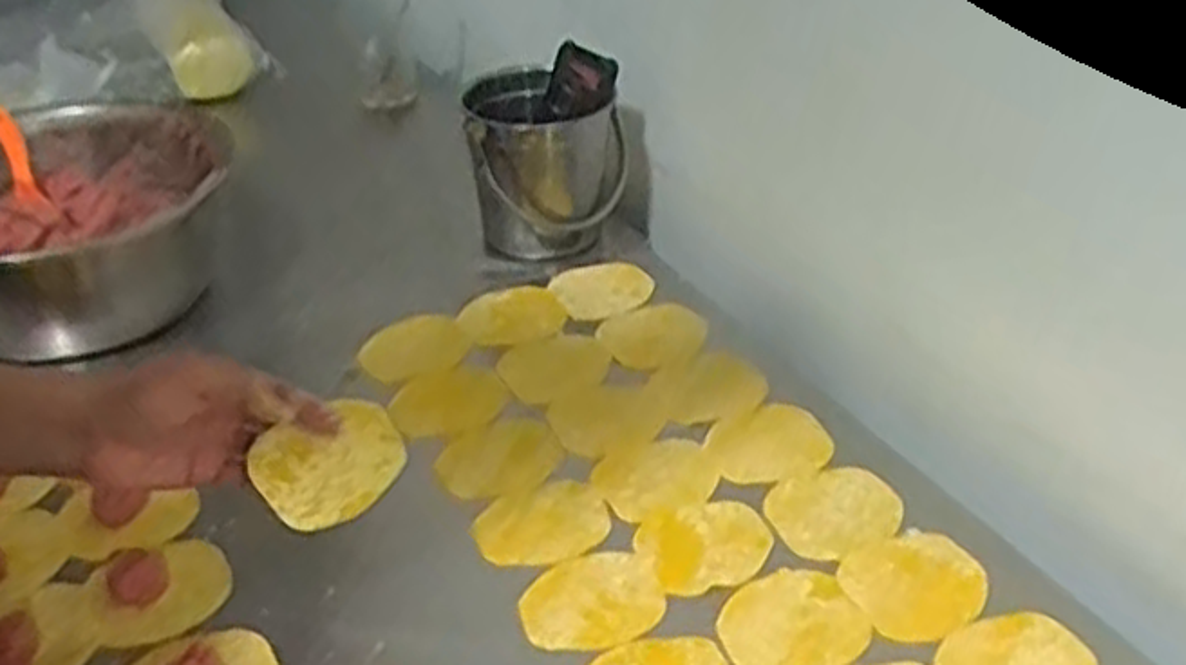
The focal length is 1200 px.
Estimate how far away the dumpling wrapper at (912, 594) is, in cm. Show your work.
Opposite edges: (837, 581), (988, 581)
True span ≈ 9.0 cm
Span in the image = 988 − 837 = 151 px
Depth = focal length × true span / span in the image = 1200 × 9.0 / 151 = 71.5 cm
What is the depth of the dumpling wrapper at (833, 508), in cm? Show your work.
Opposite edges: (763, 514), (903, 514)
True span ≈ 9.0 cm
Span in the image = 903 − 763 = 140 px
Depth = focal length × true span / span in the image = 1200 × 9.0 / 140 = 77.1 cm
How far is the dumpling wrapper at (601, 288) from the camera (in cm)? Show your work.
Opposite edges: (558, 300), (655, 281)
True span ≈ 7.9 cm
Span in the image = √((655 − 558)² + (300 − 281)²) = 99 px
Depth = focal length × true span / span in the image = 1200 × 7.9 / 99 = 95.8 cm
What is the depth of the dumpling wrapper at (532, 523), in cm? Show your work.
Opposite edges: (476, 546), (607, 506)
True span ≈ 8.7 cm
Span in the image = √((607 − 476)² + (546 − 506)²) = 137 px
Depth = focal length × true span / span in the image = 1200 × 8.7 / 137 = 76.2 cm
